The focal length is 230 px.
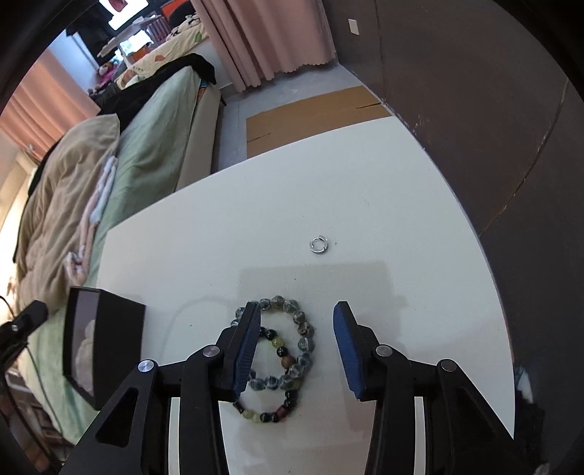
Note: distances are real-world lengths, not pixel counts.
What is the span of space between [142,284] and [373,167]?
0.851 ft

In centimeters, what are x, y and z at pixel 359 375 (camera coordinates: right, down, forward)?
(2.3, 4.5, 7.0)

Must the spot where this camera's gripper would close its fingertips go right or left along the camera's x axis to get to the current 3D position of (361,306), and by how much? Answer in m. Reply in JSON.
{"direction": "right", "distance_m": 0.042}

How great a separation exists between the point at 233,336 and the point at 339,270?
89 mm

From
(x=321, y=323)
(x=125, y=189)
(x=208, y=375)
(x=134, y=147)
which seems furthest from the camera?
(x=134, y=147)

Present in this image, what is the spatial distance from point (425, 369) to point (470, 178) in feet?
2.163

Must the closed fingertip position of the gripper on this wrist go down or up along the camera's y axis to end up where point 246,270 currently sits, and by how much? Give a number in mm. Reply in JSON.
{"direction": "up", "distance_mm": 22}

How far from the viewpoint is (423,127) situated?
2.036 feet

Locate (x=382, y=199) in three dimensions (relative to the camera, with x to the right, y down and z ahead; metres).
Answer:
(0.067, -0.040, 0.162)

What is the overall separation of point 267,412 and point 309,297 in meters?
0.088

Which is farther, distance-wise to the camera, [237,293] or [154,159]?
[154,159]

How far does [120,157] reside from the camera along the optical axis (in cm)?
42.5

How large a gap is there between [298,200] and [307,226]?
0.027 m

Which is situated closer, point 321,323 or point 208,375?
point 208,375

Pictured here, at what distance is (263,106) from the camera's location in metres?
1.089

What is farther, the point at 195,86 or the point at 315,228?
the point at 195,86

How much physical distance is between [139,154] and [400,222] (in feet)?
1.846

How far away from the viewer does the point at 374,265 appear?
5.75 inches

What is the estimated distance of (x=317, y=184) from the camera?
0.186m

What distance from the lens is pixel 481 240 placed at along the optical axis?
49.7 centimetres

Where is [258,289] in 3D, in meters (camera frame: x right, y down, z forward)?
(-0.027, 0.029, 0.165)

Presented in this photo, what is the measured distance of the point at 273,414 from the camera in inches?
4.79

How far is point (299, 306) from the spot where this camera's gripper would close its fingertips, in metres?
0.022

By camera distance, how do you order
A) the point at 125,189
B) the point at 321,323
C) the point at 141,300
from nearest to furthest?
1. the point at 321,323
2. the point at 141,300
3. the point at 125,189

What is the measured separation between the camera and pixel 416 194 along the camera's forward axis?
15.4cm

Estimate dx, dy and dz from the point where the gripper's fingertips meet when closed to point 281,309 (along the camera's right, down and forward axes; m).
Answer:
(-0.011, 0.004, 0.025)

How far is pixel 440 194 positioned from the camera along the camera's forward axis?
148 millimetres
